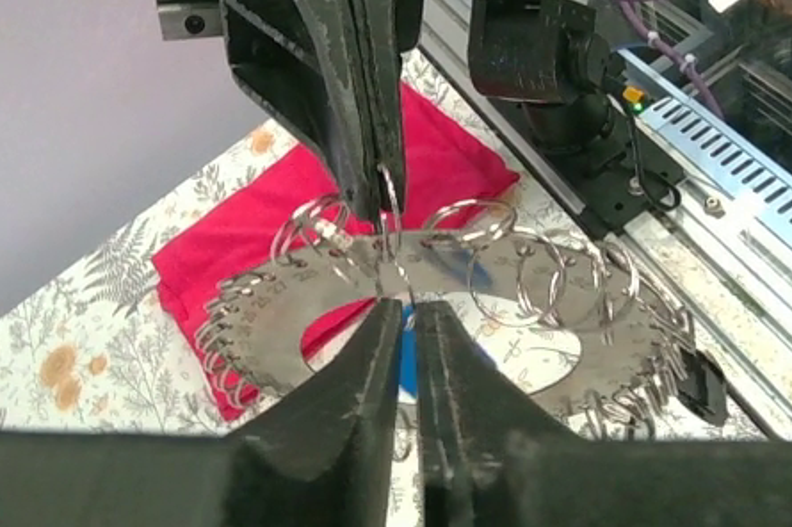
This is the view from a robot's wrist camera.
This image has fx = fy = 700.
For alignment with the red cloth at column 454, row 168, is a left correction of the hand required? Yes or no?
=> No
What's the approach distance from the fingertips to the red cloth at column 454, row 168 (cm)? Number only.
=> 33.5
